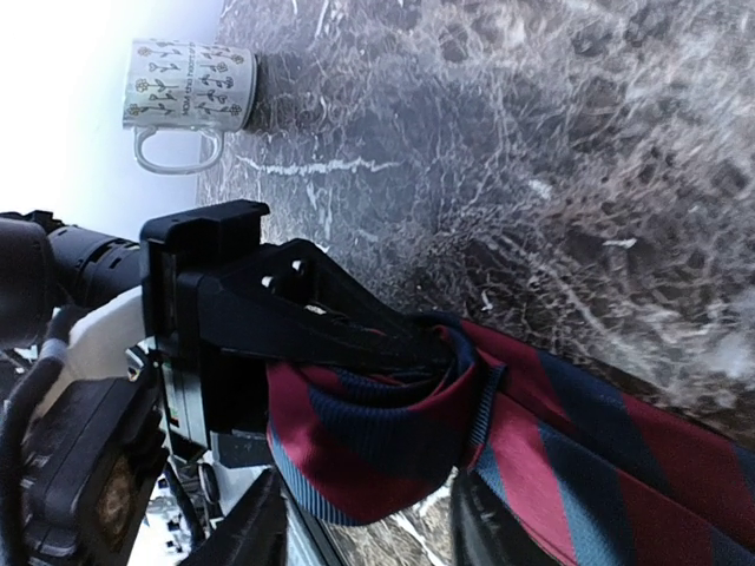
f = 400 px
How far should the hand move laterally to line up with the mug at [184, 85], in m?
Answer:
0.16 m left
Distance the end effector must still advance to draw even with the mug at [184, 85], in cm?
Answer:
27 cm
